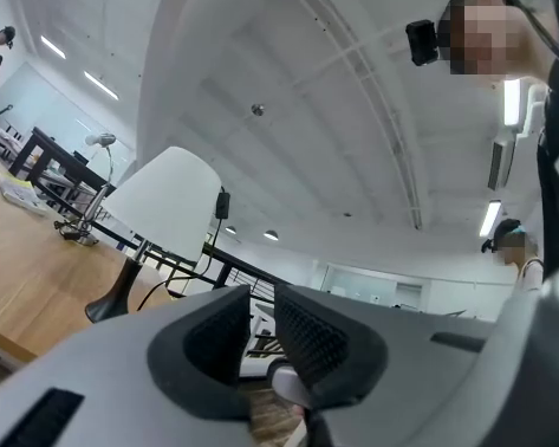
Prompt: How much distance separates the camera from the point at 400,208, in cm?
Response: 401.6 cm

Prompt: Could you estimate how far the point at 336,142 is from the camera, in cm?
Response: 302.9 cm

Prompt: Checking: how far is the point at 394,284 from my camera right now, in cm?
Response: 551.1 cm

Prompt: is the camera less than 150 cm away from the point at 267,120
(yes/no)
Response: No

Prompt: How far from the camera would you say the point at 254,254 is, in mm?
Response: 7698 mm

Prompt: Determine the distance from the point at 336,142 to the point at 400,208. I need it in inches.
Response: 95.5 in

